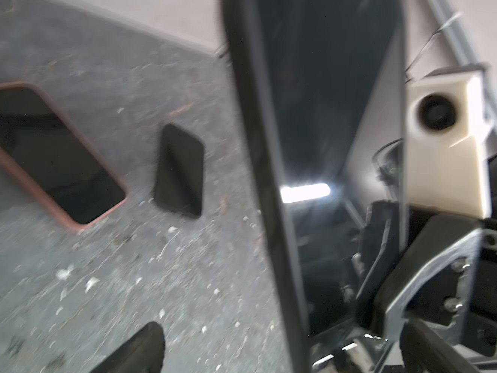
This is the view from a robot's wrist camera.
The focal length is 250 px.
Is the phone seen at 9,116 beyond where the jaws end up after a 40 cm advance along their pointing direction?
No

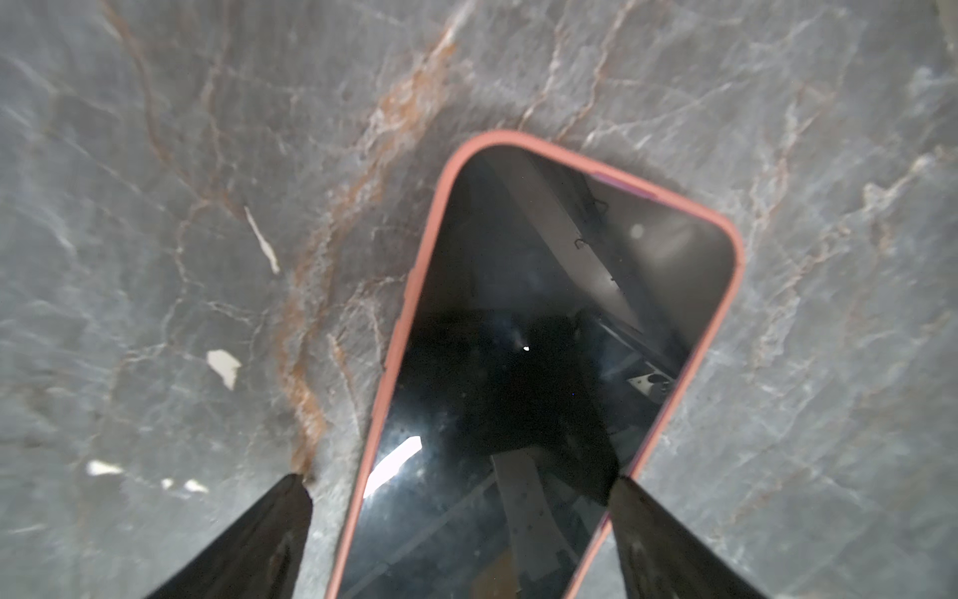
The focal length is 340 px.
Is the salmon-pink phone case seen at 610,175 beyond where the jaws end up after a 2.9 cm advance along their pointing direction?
No

